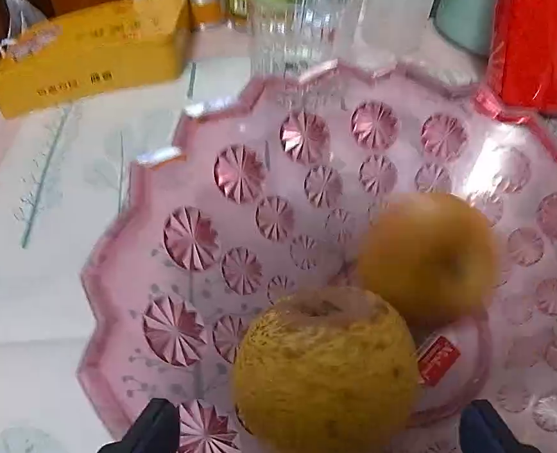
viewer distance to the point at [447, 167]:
221mm
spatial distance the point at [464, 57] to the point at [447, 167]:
228mm
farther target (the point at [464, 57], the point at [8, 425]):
the point at [464, 57]
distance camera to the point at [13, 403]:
167mm
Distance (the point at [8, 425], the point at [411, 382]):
208mm
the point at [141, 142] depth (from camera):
273mm
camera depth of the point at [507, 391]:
165mm
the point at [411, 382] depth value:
123mm
